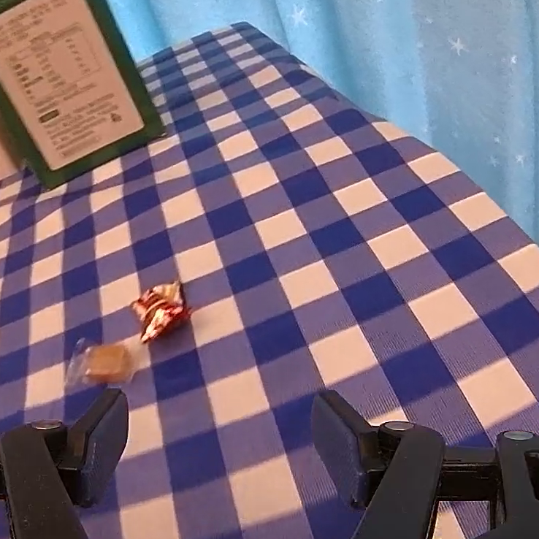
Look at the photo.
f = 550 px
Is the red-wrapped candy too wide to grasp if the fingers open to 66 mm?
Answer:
No
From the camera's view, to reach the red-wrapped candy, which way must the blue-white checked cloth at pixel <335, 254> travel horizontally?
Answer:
left
